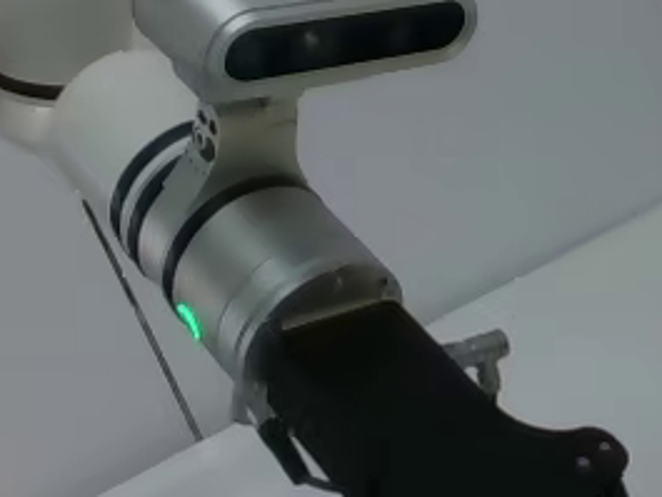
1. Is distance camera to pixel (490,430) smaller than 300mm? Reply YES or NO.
NO
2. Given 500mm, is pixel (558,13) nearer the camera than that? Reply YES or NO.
NO
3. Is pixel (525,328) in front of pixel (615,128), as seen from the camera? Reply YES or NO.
YES
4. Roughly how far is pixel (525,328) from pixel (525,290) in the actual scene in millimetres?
78mm
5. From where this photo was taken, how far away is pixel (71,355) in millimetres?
916mm
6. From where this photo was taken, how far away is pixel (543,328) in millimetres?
852mm
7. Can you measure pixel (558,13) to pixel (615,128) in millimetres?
88mm
